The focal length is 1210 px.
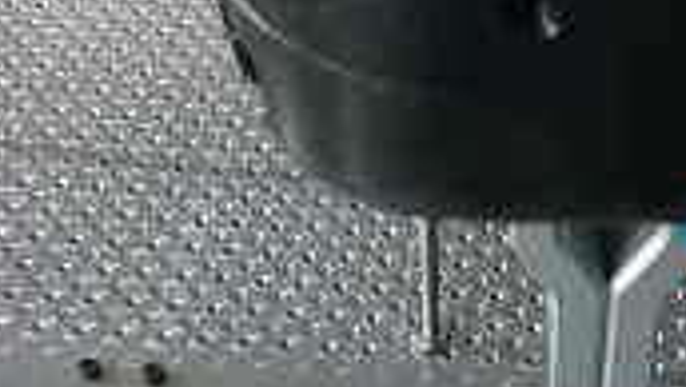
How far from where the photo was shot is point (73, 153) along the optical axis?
2.309ft

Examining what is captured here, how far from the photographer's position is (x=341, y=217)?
656 millimetres

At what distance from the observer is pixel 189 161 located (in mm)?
694

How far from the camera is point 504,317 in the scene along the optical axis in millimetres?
596

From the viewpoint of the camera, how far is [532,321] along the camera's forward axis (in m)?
0.593

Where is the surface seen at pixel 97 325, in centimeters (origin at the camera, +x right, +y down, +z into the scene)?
(-11.9, 6.5, 61.0)

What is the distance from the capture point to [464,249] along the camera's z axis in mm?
632

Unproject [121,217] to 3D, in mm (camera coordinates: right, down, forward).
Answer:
(-116, 13, 664)

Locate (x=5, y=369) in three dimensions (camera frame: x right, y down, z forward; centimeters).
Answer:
(-15.7, 8.4, 59.5)

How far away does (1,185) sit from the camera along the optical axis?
27.10 inches

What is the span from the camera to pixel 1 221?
66.7 centimetres

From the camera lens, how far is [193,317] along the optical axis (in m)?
0.611
